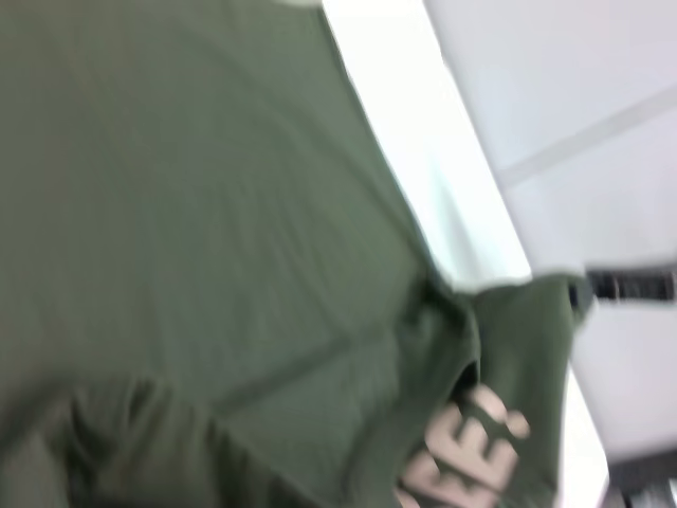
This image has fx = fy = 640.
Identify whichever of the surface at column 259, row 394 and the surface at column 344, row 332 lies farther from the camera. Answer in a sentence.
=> As for the surface at column 259, row 394 and the surface at column 344, row 332, the farther away is the surface at column 344, row 332.
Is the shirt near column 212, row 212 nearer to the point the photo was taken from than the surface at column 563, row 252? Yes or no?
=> yes
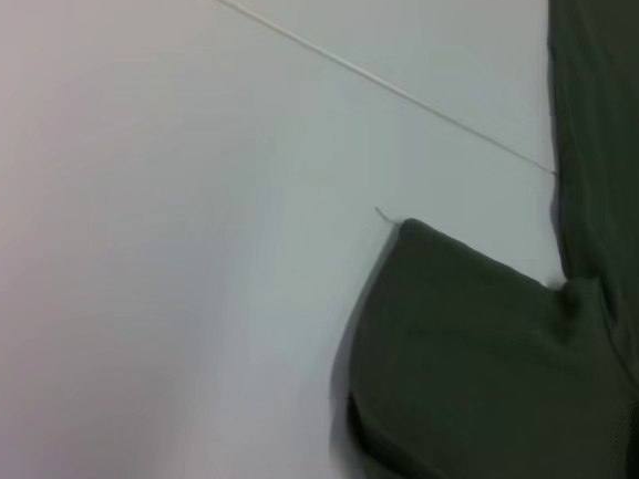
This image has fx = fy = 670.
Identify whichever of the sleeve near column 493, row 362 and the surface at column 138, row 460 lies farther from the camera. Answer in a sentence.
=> As for the sleeve near column 493, row 362 and the surface at column 138, row 460, the farther away is the sleeve near column 493, row 362.
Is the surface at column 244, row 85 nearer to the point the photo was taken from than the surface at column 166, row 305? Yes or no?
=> no
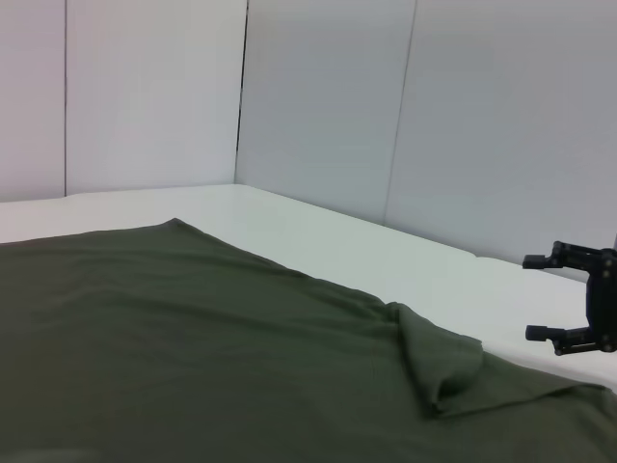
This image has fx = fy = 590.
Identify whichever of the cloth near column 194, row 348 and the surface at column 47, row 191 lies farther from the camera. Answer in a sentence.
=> As for the cloth near column 194, row 348 and the surface at column 47, row 191, the farther away is the surface at column 47, row 191.
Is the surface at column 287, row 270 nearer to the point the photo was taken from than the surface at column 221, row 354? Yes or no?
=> no
